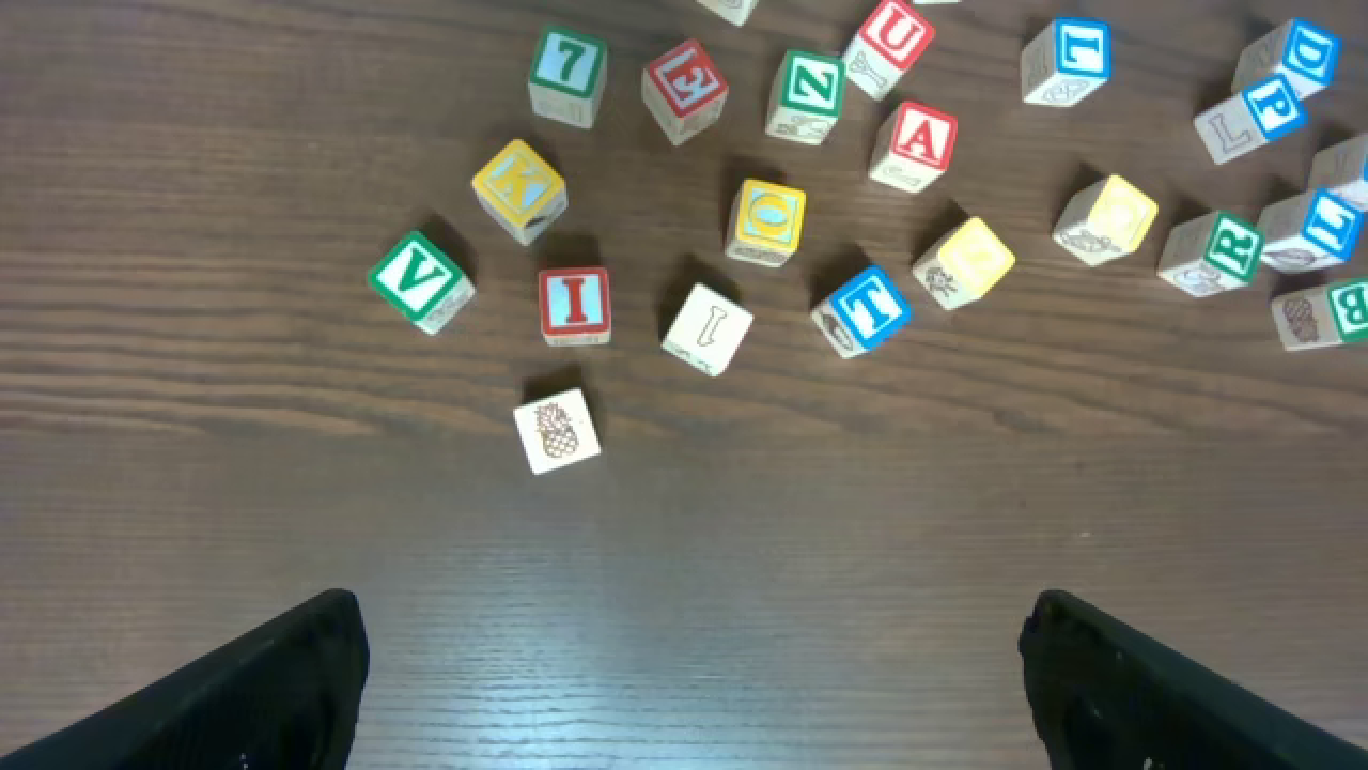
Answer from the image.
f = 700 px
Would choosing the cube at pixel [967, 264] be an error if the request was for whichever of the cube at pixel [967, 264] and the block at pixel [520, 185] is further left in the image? Yes
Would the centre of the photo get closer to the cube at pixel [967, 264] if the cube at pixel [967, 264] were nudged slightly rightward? No
